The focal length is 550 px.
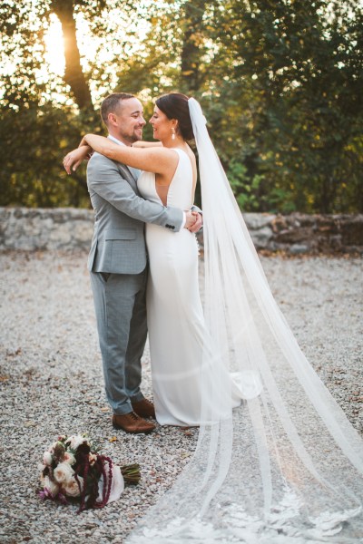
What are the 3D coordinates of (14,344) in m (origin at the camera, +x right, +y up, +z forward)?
(-1.66, -0.71, 5.50)

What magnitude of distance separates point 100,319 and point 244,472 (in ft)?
4.12

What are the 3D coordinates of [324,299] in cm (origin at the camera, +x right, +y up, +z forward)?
(176, -34, 681)

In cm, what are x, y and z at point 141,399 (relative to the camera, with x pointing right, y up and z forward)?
(-27, -86, 375)

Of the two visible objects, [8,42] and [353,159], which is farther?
[353,159]

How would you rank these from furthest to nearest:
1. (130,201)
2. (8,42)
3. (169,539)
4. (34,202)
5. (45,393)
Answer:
(34,202)
(8,42)
(45,393)
(130,201)
(169,539)

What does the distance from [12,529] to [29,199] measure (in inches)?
368

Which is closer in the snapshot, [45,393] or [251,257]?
[251,257]

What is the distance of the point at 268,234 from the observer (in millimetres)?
9531

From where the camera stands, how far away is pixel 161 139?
3.50 metres

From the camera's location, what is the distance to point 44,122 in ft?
32.1

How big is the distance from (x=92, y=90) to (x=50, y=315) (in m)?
3.96

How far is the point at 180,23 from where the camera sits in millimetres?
8508

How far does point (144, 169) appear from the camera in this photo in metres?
3.31

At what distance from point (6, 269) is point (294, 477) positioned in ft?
22.4

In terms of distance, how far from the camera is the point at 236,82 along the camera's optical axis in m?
9.19

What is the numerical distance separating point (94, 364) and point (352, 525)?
118 inches

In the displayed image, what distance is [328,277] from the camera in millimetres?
7871

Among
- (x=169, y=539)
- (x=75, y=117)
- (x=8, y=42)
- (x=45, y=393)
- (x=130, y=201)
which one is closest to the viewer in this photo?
(x=169, y=539)

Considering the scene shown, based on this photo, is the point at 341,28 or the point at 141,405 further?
the point at 341,28

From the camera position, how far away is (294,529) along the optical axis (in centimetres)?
231

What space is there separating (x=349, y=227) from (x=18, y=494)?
7846 millimetres

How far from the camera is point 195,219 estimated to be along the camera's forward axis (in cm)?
346
